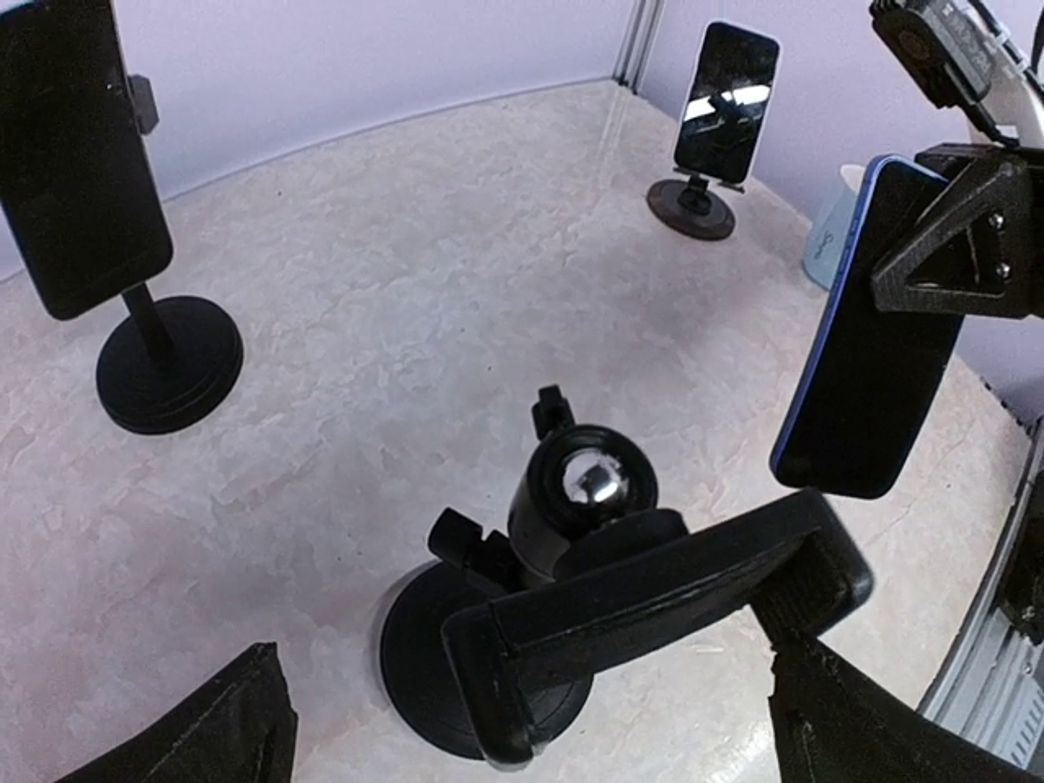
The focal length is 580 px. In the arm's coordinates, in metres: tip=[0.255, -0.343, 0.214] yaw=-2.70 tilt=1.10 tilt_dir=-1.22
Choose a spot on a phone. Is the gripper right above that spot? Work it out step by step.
Phone: at (875, 366)
Where the gripper would land: (531, 677)
Error right in the picture ≈ 0.153 m
Error up in the picture ≈ 0.115 m
Picture right, in the arm's axes = (cos(yaw), sin(yaw)) = (cos(-2.70), sin(-2.70)) = (-0.904, -0.427)
Picture up, in the arm's axes = (-sin(yaw), cos(yaw)) = (0.427, -0.904)
Move = error right × picture right + error up × picture up = 0.153 × (-0.904, -0.427) + 0.115 × (0.427, -0.904) = (-0.089, -0.169) m
Target = tip + move = (0.255, -0.343) + (-0.089, -0.169) = (0.166, -0.512) m
Distance to move = √((-0.089)² + (-0.169)²) = 0.191 m
Lined up (within 0.02 m)? 0.191 ≥ 0.02, so no
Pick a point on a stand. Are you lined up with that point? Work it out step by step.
Stand: at (172, 359)
Where the gripper would land: (531, 677)
Error right in the picture ≈ -0.209 m
Error up in the picture ≈ 0.209 m
Picture right, in the arm's axes = (cos(yaw), sin(yaw)) = (cos(-2.70), sin(-2.70)) = (-0.904, -0.427)
Picture up, in the arm's axes = (-sin(yaw), cos(yaw)) = (0.427, -0.904)
Move = error right × picture right + error up × picture up = -0.209 × (-0.904, -0.427) + 0.209 × (0.427, -0.904) = (0.278, -0.100) m
Target = tip + move = (0.255, -0.343) + (0.278, -0.100) = (0.533, -0.443) m
Distance to move = √(0.278² + (-0.100)²) = 0.295 m
Lined up (within 0.02 m)? 0.295 ≥ 0.02, so no
